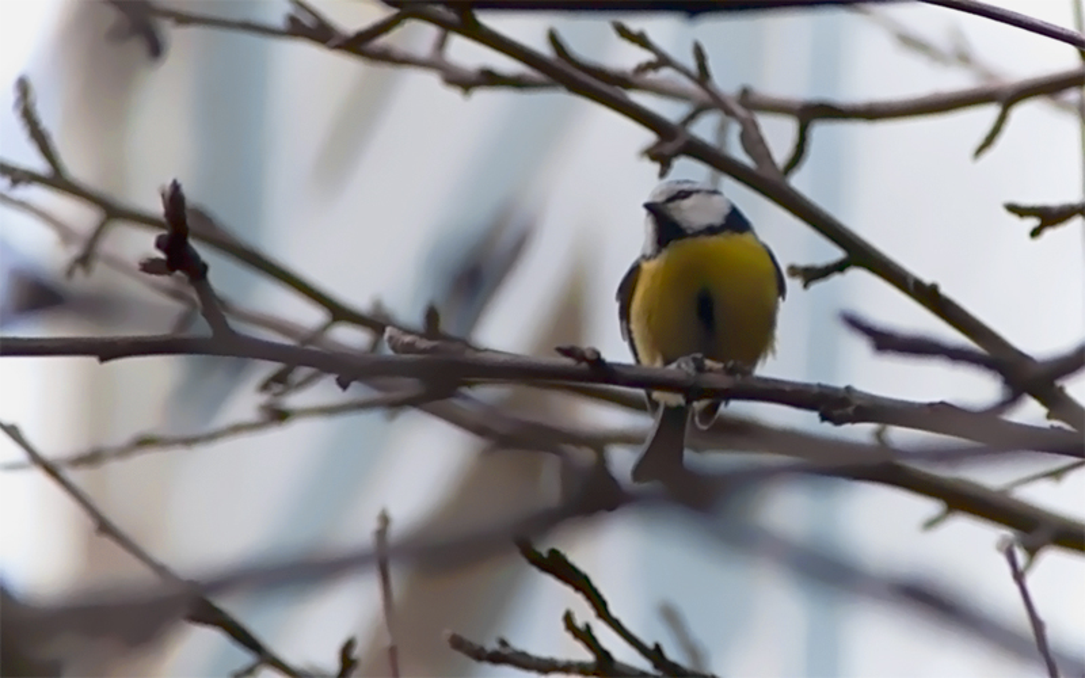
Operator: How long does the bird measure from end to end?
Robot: Probably 121 mm.
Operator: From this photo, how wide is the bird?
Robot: roughly 66 mm
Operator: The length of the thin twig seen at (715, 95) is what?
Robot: It's about 75 mm long.
